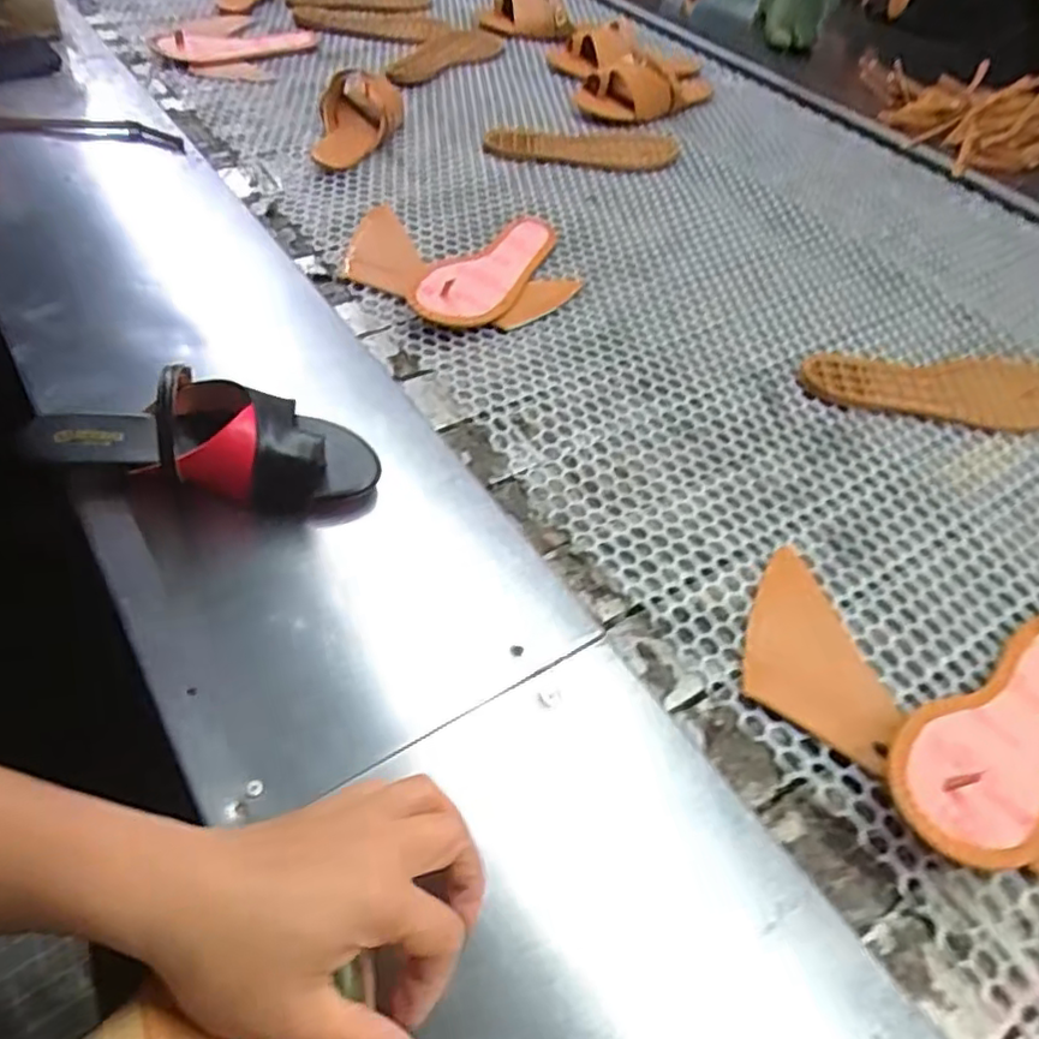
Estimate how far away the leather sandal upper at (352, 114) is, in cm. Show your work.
Endpoints: (349, 68), (349, 169)
True size ≈ 11.7 cm
Size in the image = 169 - 68 = 101 px
Focal length ≈ 730 px
Depth = focal length * true size / size in the image = 730 * 11.7 / 101 = 84.6 cm
